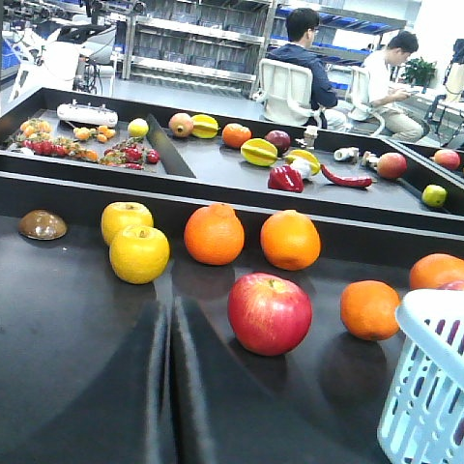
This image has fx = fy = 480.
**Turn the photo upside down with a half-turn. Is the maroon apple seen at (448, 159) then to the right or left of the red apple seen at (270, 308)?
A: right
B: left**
B

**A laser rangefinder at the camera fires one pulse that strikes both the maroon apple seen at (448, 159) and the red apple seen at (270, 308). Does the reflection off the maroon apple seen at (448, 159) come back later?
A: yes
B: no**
A

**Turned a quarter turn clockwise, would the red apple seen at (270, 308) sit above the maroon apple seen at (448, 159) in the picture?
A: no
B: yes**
B

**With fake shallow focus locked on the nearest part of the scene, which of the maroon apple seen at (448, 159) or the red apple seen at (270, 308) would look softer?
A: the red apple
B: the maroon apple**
B

